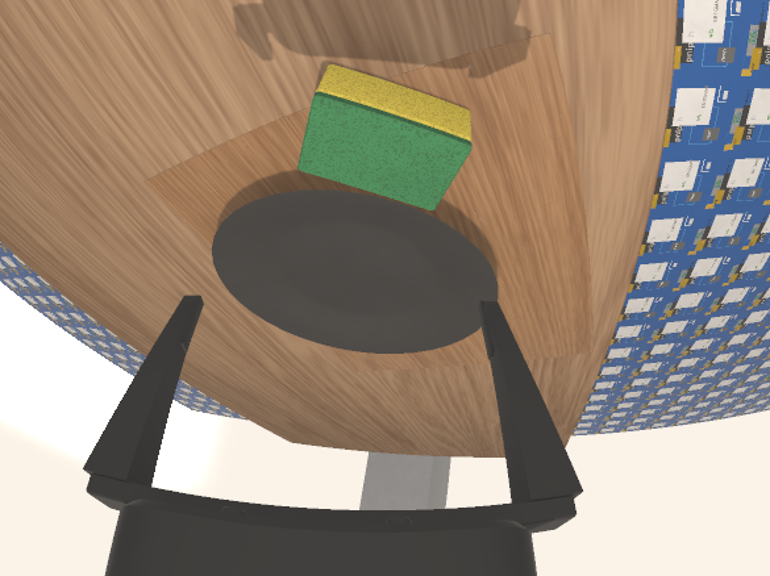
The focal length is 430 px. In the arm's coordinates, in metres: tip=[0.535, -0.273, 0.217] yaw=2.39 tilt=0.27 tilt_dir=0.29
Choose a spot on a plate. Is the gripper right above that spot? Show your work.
Plate: pixel (353, 271)
Spot straight below the gripper: (390, 71)
Offset right in the image ≈ -0.024 m
Offset up in the image ≈ -0.206 m
Image right, in the arm's axes = (cos(yaw), sin(yaw)) = (cos(2.39), sin(2.39)) = (-0.731, 0.683)
Image up, in the arm's axes = (-sin(yaw), cos(yaw)) = (-0.683, -0.731)
Move = offset right × image right + offset up × image up = -0.024 × (-0.731, 0.683) + (-0.206) × (-0.683, -0.731) = (0.158, 0.134) m
Goal = tip + move = (0.535, -0.273) + (0.158, 0.134) = (0.693, -0.139) m
Length of the move = √(0.158² + 0.134²) = 0.207 m
Lined up (within 0.02 m)? 0.207 ≥ 0.02, so no
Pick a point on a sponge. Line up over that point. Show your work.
Sponge: pixel (385, 138)
Spot straight below the gripper: (390, 71)
Offset right in the image ≈ 0.002 m
Offset up in the image ≈ -0.021 m
Image right, in the arm's axes = (cos(yaw), sin(yaw)) = (cos(2.39), sin(2.39)) = (-0.731, 0.683)
Image up, in the arm's axes = (-sin(yaw), cos(yaw)) = (-0.683, -0.731)
Move = offset right × image right + offset up × image up = 0.002 × (-0.731, 0.683) + (-0.021) × (-0.683, -0.731) = (0.013, 0.017) m
Goal = tip + move = (0.535, -0.273) + (0.013, 0.017) = (0.548, -0.256) m
Length of the move = √(0.013² + 0.017²) = 0.021 m
Lined up already (within 0.02 m)? 0.021 ≥ 0.02, so no
